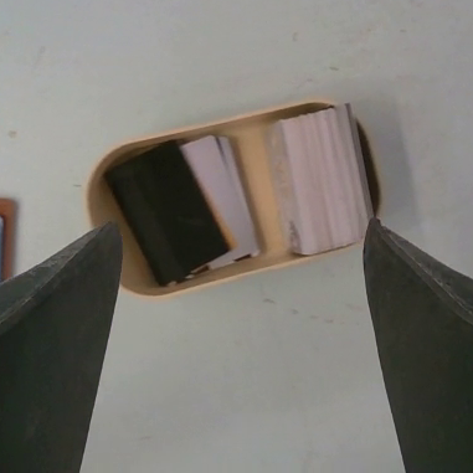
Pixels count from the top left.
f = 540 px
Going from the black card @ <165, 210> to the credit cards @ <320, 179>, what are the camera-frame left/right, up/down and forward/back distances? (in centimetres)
10.0 right, then 2.1 up, then 2.8 back

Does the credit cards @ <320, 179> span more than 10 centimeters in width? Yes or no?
No.

